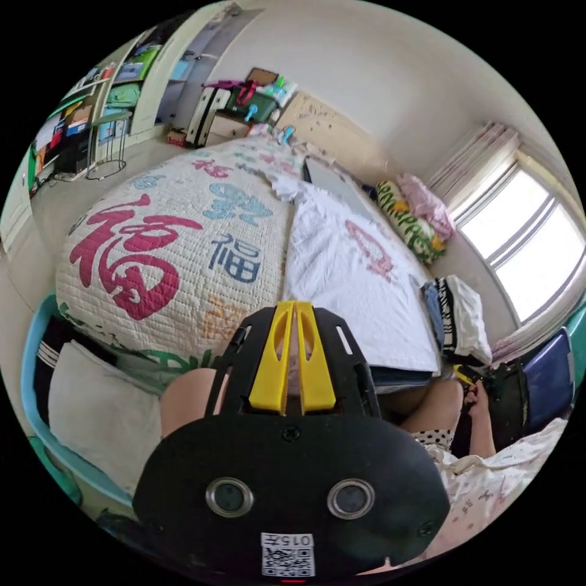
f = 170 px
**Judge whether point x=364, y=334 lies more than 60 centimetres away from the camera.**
no

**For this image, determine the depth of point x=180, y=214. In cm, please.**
~28.4 centimetres

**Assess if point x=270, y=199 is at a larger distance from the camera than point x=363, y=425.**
yes

